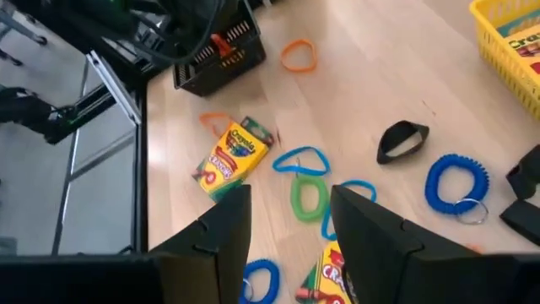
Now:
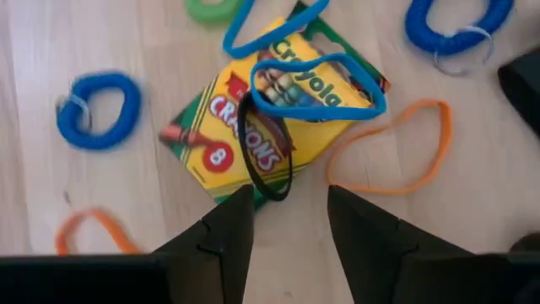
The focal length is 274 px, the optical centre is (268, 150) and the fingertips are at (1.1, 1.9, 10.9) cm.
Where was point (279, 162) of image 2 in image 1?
out of view
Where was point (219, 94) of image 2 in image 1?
[327, 263]
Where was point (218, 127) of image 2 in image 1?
[330, 285]
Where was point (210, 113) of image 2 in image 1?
[324, 277]
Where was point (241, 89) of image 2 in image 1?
[339, 258]
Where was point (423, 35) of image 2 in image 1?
[439, 204]
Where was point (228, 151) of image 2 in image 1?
[341, 301]
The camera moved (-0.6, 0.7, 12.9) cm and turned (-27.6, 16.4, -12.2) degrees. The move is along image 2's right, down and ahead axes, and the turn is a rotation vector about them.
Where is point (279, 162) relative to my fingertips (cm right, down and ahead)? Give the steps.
In image 1: out of view, so can't triangulate
Estimated depth ≈ 14.9 cm
Right of the camera = (x − centre x) × depth / focal length = (279 − 268) × 14.9 / 274 = 0.6 cm
Down from the camera = (y − centre y) × depth / focal length = (162 − 150) × 14.9 / 274 = 0.7 cm
From the fingertips = (right, down, depth) − fingertips = (0.6, 0.7, 14.9) − (1.1, 1.9, 10.9) = (-0.5, -1.2, 4.0) cm
Between the fingers? no
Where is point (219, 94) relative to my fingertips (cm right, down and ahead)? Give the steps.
In image 1: (327, 263)
Lens distortion: small
Corrected for the turn = (327, 263) rotated by (27.6, -16.4, 12.2) degrees = (236, 126)
Disparity in y = 126 − 94 = 32 px
Pixels from centre = 126 − 150 = -24 px
Depth = (focal length × move down − pixels from centre × move ahead) / disparity = (274 × 0.7 − (-24) × 12.9) / 32 = (191.8 − (-309.6)) / 32 = 501.4 / 32 = 15.7 cm
Right of the camera = (x − centre x) × depth / focal length = (219 − 268) × 15.7 / 274 = -2.8 cm
Down from the camera = (y − centre y) × depth / focal length = (94 − 150) × 15.7 / 274 = -3.2 cm
From the fingertips = (right, down, depth) − fingertips = (-2.8, -3.2, 15.7) − (1.1, 1.9, 10.9) = (-3.9, -5.1, 4.8) cm
Between the fingers? no
